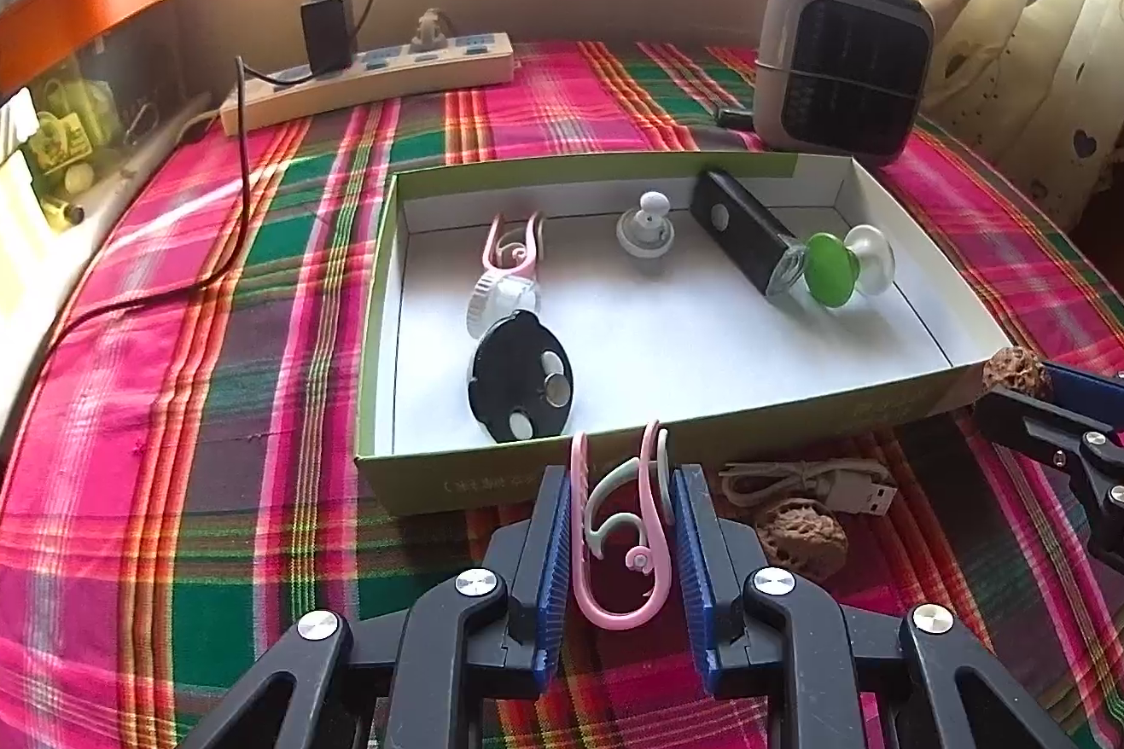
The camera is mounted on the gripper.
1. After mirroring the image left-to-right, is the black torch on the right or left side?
left
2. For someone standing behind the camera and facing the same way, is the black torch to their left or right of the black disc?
right
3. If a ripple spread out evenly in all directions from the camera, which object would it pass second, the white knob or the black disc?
the white knob
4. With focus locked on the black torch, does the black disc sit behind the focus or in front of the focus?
in front of the focus
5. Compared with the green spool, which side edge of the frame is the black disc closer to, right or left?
left
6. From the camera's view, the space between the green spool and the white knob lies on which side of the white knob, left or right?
right
